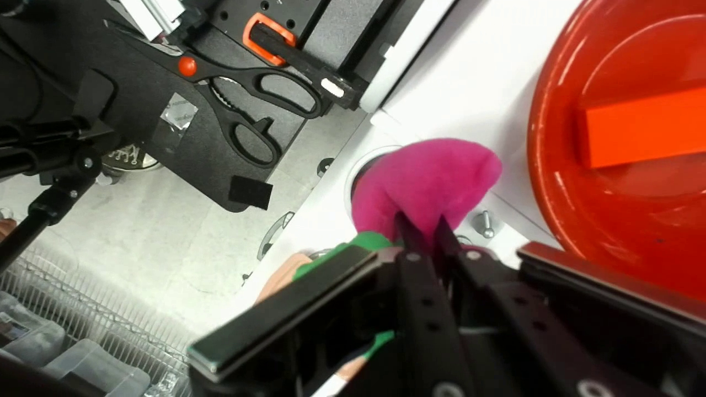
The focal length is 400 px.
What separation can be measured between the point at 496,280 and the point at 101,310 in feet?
5.036

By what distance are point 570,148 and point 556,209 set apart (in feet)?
0.157

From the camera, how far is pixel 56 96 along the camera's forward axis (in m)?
0.382

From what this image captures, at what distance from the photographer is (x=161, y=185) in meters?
1.216

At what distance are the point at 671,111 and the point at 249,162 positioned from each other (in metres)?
0.310

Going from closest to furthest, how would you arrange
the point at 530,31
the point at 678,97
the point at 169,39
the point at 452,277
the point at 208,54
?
the point at 452,277
the point at 678,97
the point at 530,31
the point at 169,39
the point at 208,54

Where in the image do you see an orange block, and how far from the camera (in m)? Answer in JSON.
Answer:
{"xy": [646, 130], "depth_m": 0.184}

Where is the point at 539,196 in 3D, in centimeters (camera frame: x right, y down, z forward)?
(7.8, -0.1, 16.9)

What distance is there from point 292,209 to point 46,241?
873 mm

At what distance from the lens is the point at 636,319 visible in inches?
3.84

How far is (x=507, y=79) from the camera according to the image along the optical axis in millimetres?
208

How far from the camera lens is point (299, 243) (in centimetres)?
67.9

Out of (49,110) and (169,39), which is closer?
(169,39)

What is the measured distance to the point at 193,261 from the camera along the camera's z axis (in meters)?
1.268

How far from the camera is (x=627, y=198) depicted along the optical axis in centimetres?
20.1

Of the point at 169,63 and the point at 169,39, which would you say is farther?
the point at 169,63

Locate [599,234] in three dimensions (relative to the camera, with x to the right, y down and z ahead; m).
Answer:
(0.117, 0.017, 0.192)

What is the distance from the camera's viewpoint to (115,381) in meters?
1.237
